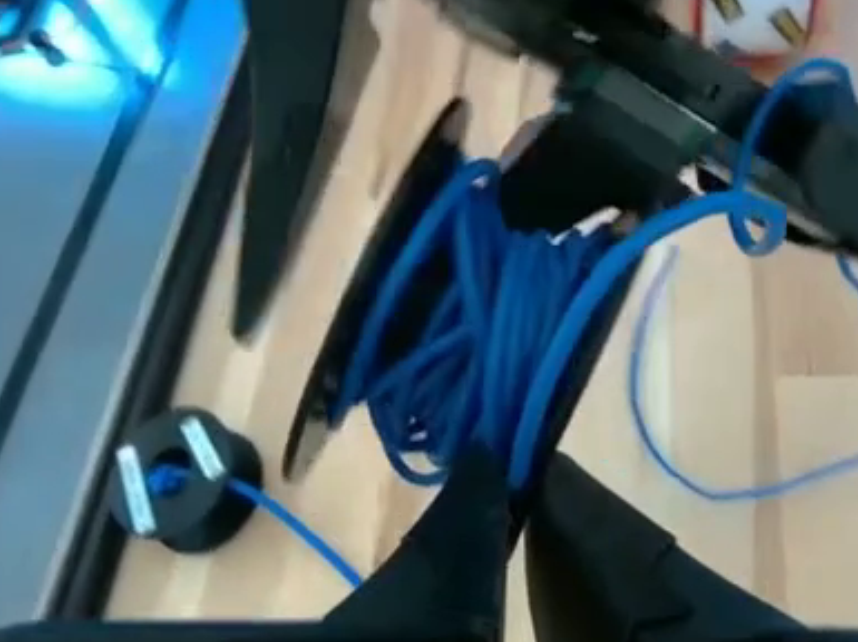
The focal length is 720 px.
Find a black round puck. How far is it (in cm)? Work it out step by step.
Location: (183, 491)
Edge pixels: (117, 455), (252, 502)
Apparent size = sqrt((252 - 117)^2 + (502 - 455)^2) = 143 px
Real size: about 7.3 cm
Distance from the camera = focal length * real size / apparent size = 720 * 7.3 / 143 = 36.8 cm
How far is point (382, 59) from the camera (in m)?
0.514
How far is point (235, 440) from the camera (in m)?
0.368
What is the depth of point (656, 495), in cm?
31.8
